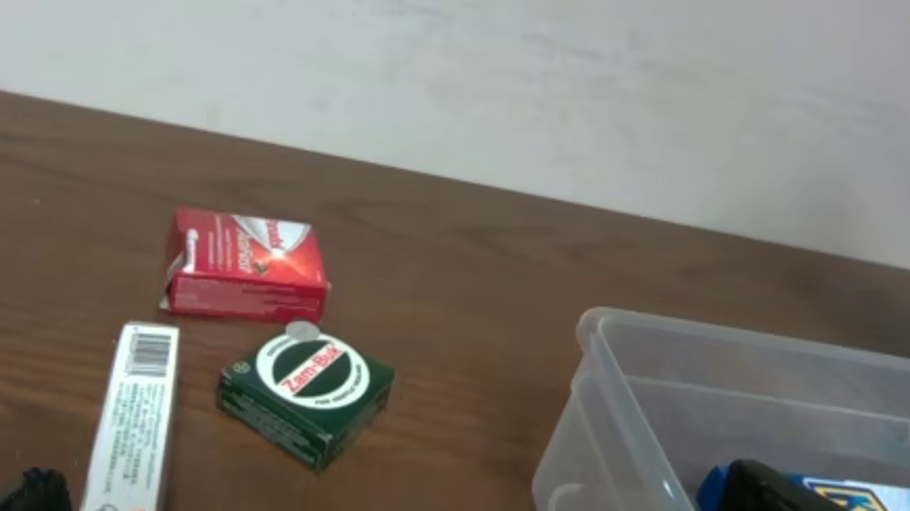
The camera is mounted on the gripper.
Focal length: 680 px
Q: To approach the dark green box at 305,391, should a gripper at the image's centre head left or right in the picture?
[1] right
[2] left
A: 2
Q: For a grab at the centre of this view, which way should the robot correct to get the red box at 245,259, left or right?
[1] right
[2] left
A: 2
